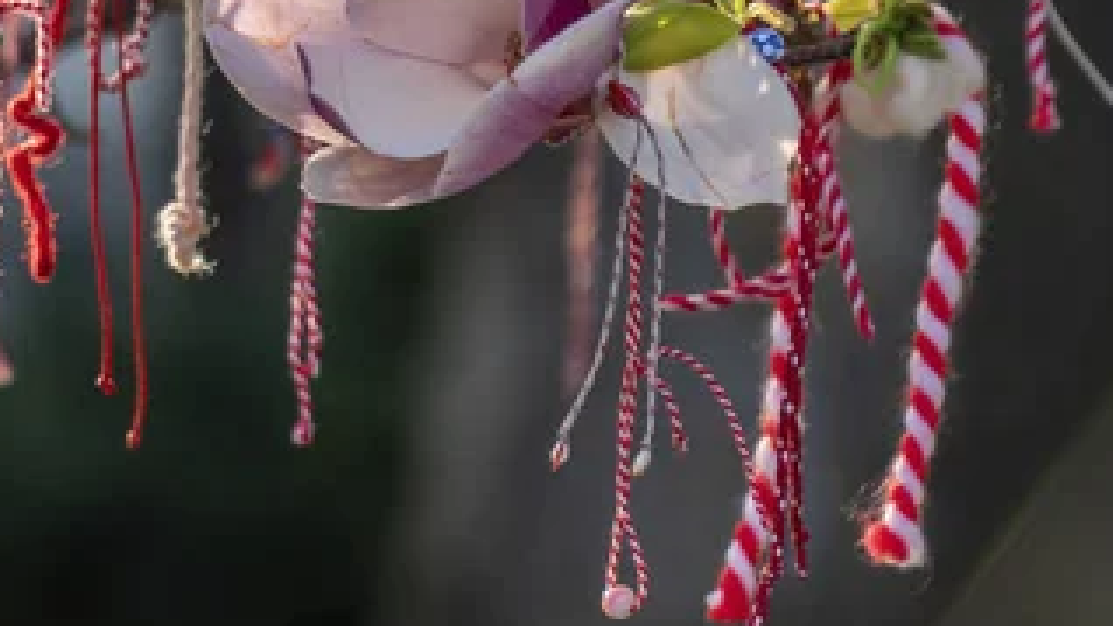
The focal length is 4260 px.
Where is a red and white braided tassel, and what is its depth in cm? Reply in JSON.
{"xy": [932, 340], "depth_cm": 94.4}
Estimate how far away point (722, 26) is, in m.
0.92
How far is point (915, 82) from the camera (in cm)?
92.3
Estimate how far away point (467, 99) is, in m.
0.92
